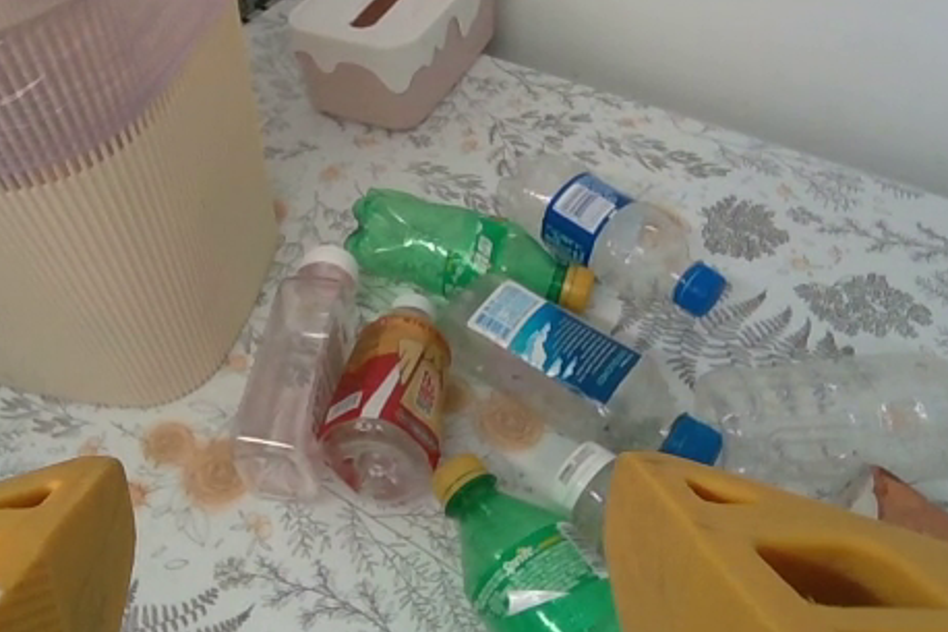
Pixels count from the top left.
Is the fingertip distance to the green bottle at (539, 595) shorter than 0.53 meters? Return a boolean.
True

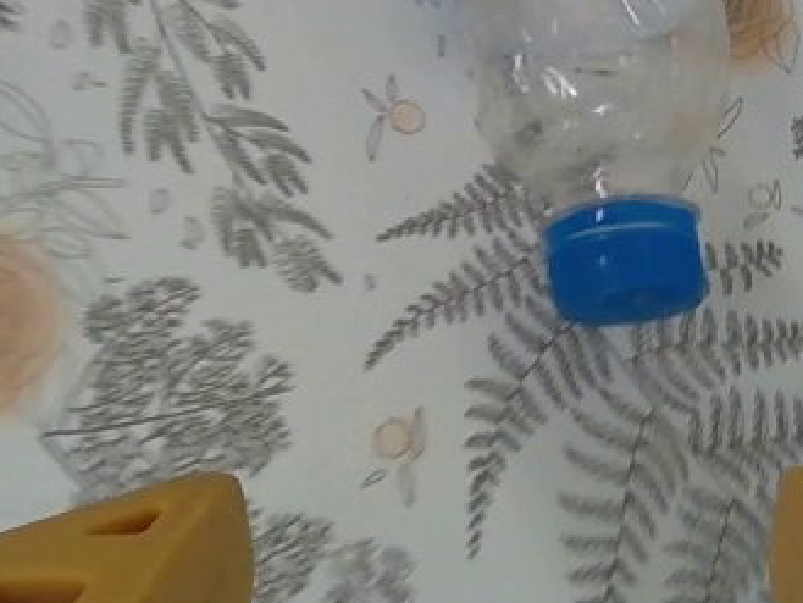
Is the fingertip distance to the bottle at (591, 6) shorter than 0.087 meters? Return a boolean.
False

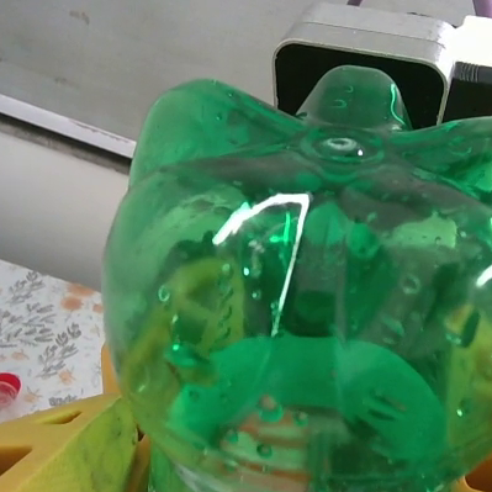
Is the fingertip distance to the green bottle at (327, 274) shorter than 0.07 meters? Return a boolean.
True

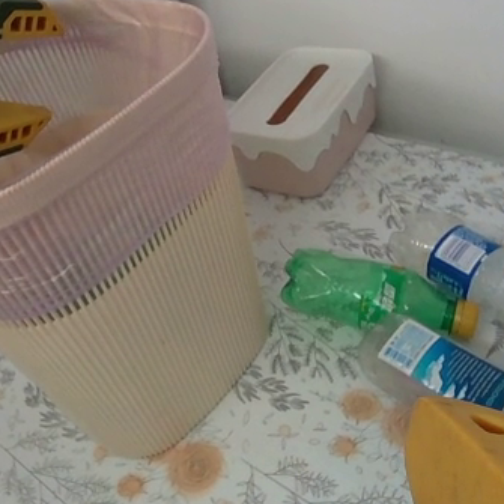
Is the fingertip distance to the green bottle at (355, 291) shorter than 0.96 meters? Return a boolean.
True

